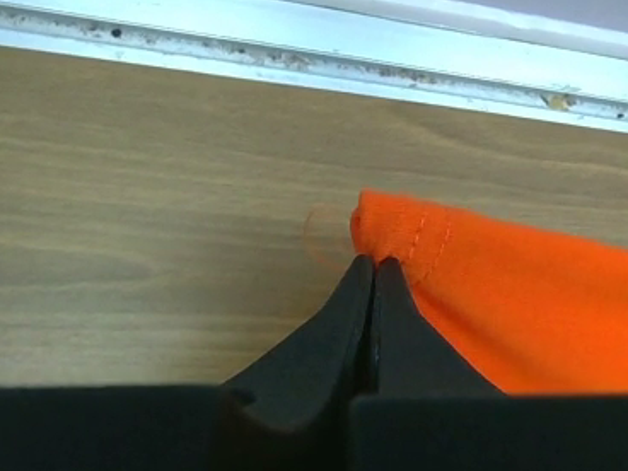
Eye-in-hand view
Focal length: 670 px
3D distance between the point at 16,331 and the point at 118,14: 4.8 inches
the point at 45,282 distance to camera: 9.1 inches
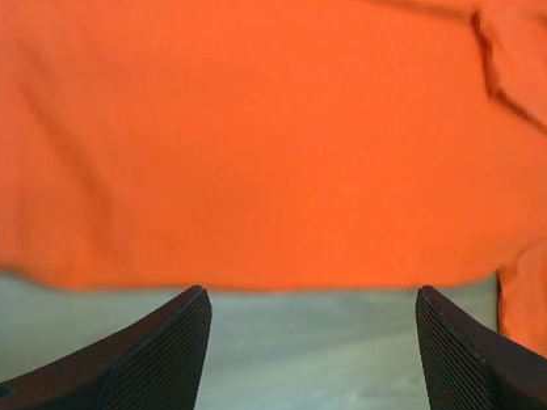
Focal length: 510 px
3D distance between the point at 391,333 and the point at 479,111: 8.9 inches
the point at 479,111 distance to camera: 17.9 inches
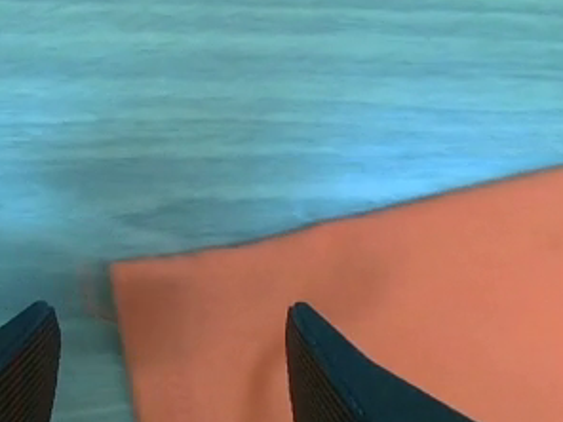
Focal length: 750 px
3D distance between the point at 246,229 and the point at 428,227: 2.1 inches
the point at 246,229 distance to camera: 8.0 inches
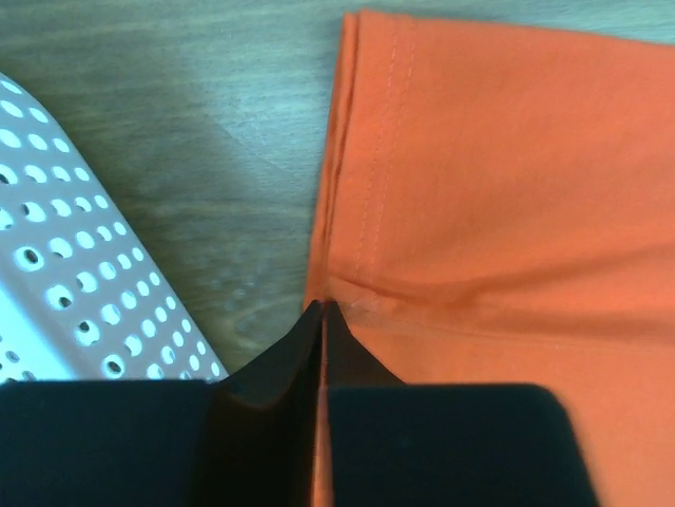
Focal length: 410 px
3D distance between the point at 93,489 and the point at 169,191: 5.8 inches
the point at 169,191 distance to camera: 6.5 inches
